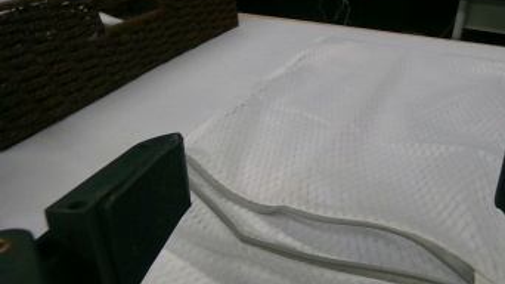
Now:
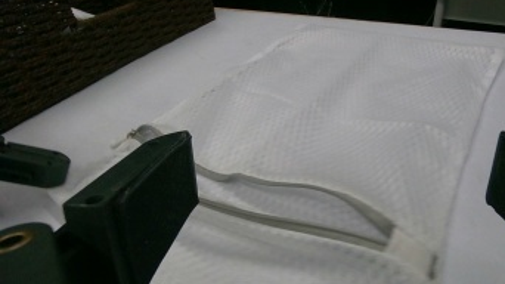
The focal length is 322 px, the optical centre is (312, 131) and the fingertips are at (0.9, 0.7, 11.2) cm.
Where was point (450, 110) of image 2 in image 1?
[498, 133]
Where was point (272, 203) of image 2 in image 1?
[330, 243]
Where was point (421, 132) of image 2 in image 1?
[475, 158]
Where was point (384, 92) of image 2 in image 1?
[420, 112]
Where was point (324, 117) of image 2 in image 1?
[364, 139]
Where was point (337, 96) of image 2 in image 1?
[371, 116]
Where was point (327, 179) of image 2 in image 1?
[387, 215]
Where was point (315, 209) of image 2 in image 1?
[380, 250]
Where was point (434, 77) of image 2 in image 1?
[469, 96]
